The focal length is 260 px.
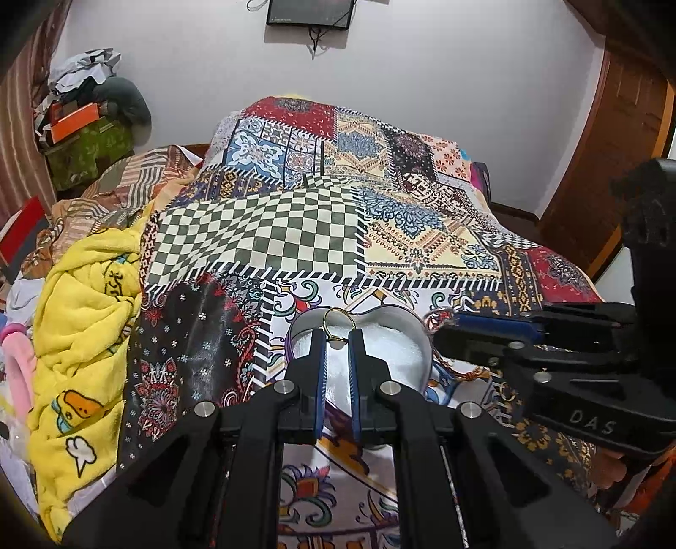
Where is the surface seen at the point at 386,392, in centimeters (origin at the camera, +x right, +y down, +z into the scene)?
(1.5, 3.9, 7.6)

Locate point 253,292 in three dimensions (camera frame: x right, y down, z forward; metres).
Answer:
(-0.072, 0.017, 0.209)

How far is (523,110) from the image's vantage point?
1.135 metres

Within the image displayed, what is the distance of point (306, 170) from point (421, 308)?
1.321ft

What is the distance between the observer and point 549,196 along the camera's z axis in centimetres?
157.8

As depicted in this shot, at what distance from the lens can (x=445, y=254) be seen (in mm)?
265

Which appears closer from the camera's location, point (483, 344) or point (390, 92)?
point (483, 344)

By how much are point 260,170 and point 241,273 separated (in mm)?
295

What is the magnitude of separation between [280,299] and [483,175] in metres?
1.606

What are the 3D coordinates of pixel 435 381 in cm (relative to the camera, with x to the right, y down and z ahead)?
(7.7, 8.7, 18.4)

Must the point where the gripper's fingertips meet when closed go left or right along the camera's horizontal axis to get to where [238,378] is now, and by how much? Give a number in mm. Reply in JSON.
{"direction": "left", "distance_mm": 71}

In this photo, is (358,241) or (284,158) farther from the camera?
(284,158)

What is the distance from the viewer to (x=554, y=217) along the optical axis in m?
1.535

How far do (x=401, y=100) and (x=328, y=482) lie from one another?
1539 mm

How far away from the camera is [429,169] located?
2.048ft

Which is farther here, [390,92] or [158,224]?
[390,92]

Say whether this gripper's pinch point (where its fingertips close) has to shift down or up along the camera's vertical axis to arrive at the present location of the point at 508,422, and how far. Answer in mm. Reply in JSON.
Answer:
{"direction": "down", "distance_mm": 93}

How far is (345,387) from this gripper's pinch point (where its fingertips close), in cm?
4.4

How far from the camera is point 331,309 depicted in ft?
0.588

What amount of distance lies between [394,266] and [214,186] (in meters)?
0.337

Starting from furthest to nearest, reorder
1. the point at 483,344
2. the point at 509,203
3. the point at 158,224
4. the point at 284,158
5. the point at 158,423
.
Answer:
the point at 509,203 → the point at 284,158 → the point at 158,224 → the point at 158,423 → the point at 483,344

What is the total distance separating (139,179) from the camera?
2.076 feet

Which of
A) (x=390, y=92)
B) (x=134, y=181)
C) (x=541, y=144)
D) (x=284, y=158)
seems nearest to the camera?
(x=284, y=158)

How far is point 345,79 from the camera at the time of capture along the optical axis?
3.522 ft

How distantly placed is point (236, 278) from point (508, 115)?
6.030ft

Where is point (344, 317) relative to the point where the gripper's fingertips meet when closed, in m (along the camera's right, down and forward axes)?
(0.004, -0.002, 0.053)

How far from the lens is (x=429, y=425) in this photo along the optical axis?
60mm
